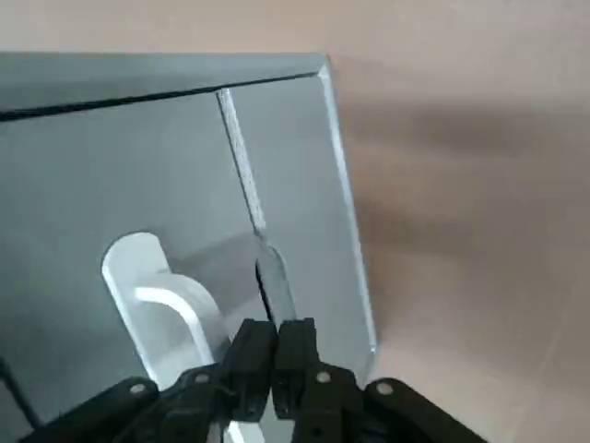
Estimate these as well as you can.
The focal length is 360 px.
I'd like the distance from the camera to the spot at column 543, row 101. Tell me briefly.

Roughly 0.274 metres.

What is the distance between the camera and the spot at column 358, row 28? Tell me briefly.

0.309 metres, roughly.

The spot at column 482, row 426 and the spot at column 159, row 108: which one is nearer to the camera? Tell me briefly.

The spot at column 159, row 108.

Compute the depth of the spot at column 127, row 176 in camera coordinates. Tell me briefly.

Estimated at 0.153 metres.

